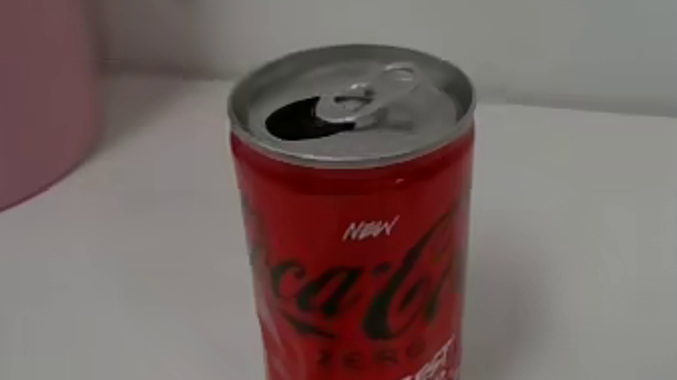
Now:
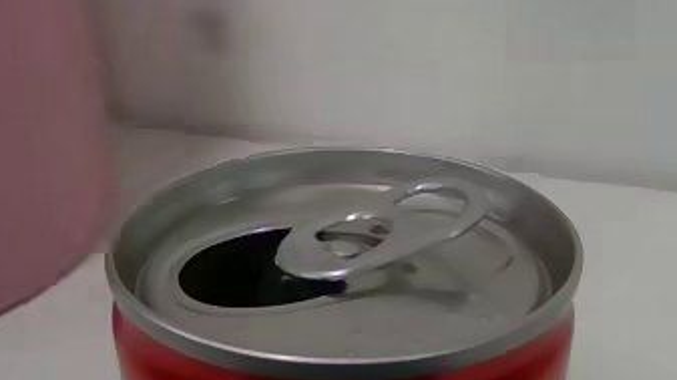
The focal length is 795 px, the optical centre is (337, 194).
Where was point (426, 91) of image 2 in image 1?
[362, 29]
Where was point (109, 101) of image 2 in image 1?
[96, 48]
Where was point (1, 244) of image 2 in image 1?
[9, 144]
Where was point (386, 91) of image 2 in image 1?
[329, 30]
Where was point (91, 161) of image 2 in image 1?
[81, 85]
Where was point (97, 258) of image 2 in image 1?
[87, 164]
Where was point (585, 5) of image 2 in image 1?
out of view
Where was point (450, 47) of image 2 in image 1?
out of view
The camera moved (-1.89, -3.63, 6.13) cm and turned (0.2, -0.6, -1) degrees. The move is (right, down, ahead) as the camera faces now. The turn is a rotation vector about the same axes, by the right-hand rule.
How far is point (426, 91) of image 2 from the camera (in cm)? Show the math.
Same point in image 1: (362, 29)
Lens distortion: small
Without the rotation = (362, 29) rotated by (-0.2, 0.6, 1) degrees = (373, 32)
Parallax in y = 32 - 91 = -59 px
Pixels from centre = 32 - 194 = -162 px
Depth = (focal length * move down - pixels from centre * move ahead) / parallax = (795 * (-3.63) - (-162) * 6.13) / (-59) = (-2885.85 - (-993.06)) / (-59) = -1892.79 / (-59) = 32.1 cm
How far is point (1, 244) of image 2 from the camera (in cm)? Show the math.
Same point in image 1: (9, 144)
Lens distortion: small
Without the rotation = (9, 144) rotated by (-0.2, 0.6, 1) degrees = (20, 141)
Parallax in y = 141 - 244 = -103 px
Pixels from centre = 141 - 194 = -53 px
Depth = (focal length * move down - pixels from centre * move ahead) / parallax = (795 * (-3.63) - (-53) * 6.13) / (-103) = (-2885.85 - (-324.89)) / (-103) = -2560.96 / (-103) = 24.9 cm
